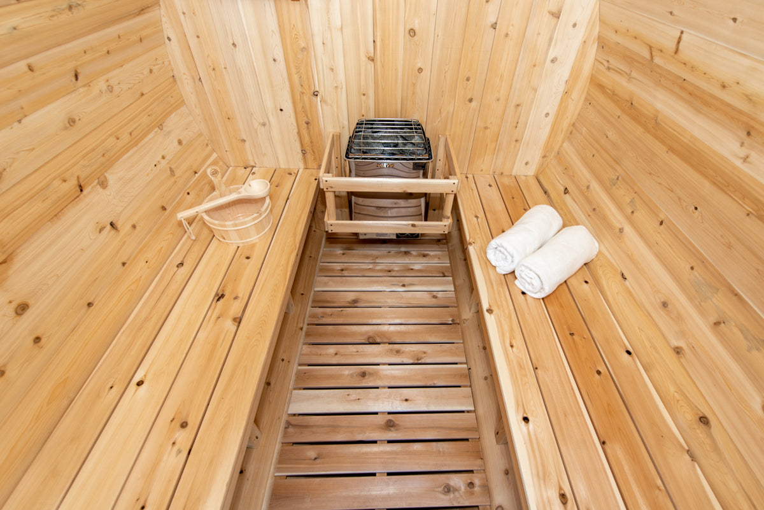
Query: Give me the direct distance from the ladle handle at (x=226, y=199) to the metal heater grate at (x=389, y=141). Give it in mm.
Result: 719 mm
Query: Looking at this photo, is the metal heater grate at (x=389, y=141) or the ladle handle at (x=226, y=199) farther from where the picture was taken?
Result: the metal heater grate
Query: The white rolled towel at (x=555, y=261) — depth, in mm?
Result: 1489 mm
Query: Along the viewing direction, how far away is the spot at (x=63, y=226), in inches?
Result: 49.5 in
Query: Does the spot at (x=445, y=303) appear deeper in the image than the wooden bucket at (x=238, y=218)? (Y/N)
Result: Y
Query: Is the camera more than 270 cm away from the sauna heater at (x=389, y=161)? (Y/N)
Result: N
